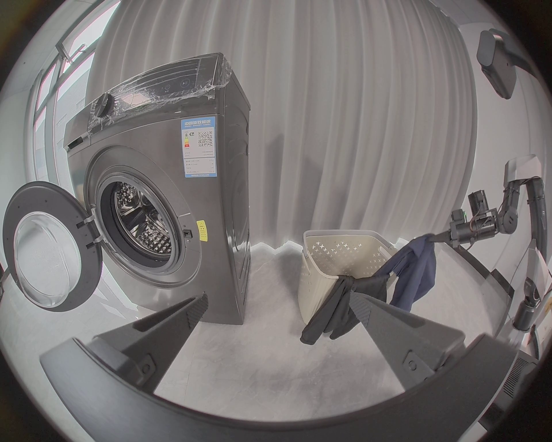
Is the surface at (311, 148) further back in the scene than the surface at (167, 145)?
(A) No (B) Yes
(B)

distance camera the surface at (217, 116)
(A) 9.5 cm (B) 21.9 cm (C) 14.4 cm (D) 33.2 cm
(B)

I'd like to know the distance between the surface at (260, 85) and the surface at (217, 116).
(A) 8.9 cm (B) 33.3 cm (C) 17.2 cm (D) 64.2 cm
(D)

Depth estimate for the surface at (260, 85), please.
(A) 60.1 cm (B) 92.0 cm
(A)

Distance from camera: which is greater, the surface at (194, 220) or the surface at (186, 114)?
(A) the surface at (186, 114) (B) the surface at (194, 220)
(B)

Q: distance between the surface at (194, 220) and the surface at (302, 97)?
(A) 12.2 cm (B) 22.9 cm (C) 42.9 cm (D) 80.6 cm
(D)

